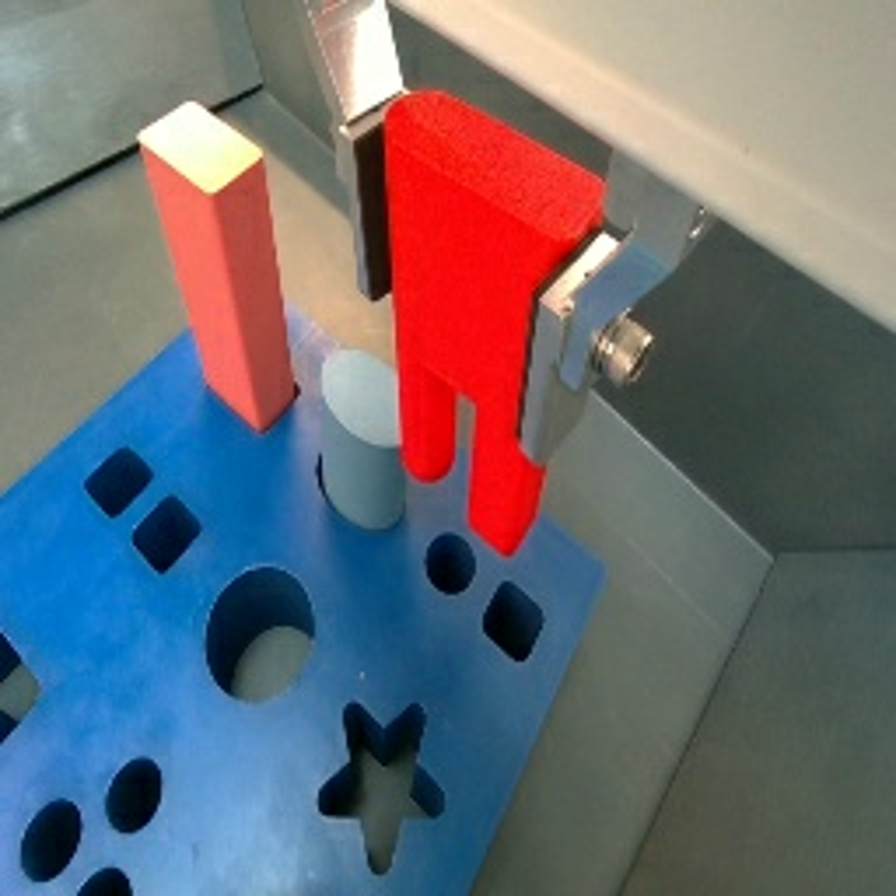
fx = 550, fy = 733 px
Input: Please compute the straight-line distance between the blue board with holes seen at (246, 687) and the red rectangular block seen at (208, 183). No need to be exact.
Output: 169 mm or so.
